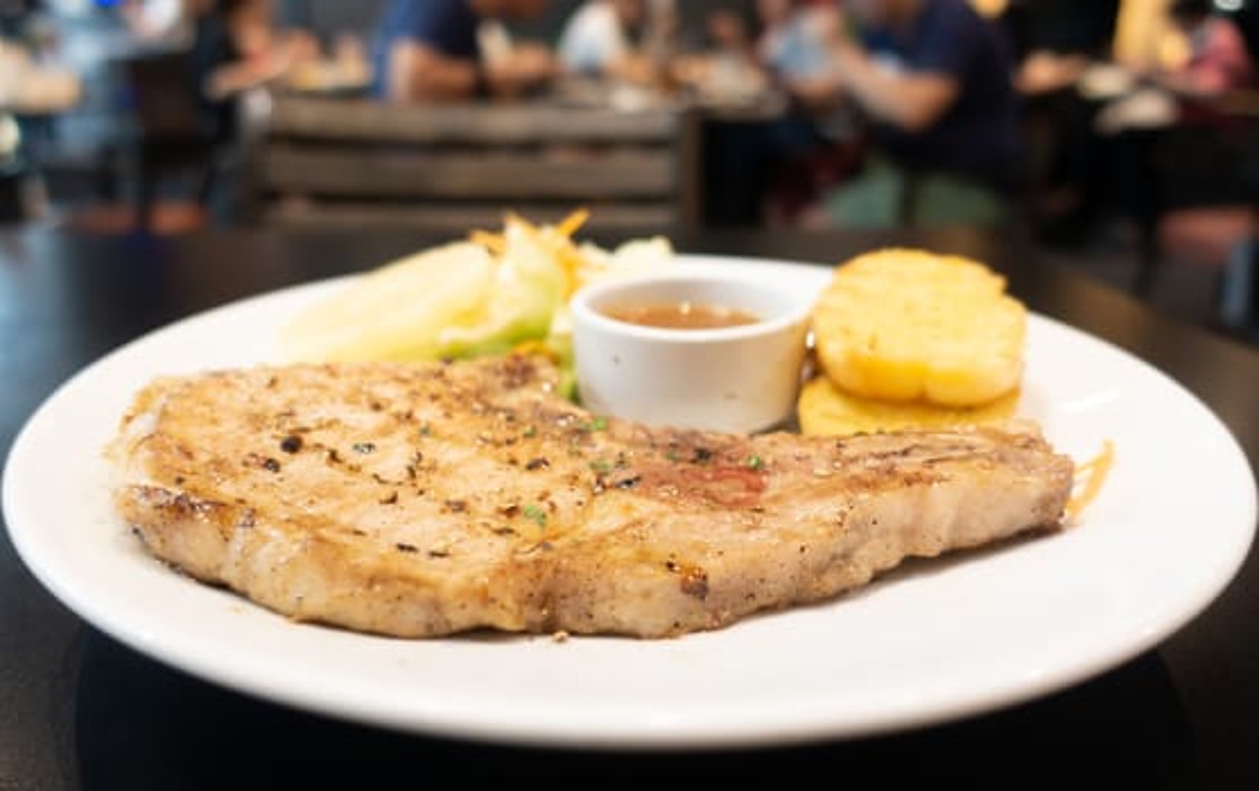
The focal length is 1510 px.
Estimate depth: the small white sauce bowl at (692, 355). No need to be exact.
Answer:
Approx. 16 in.
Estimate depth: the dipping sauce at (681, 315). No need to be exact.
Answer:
Approx. 18 in.
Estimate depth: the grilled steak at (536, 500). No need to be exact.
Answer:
Approx. 13 in.
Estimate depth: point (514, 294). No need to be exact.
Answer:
Approx. 18 in.
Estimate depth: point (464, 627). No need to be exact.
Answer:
Approx. 12 in.
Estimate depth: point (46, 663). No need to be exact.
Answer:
Approx. 12 in.
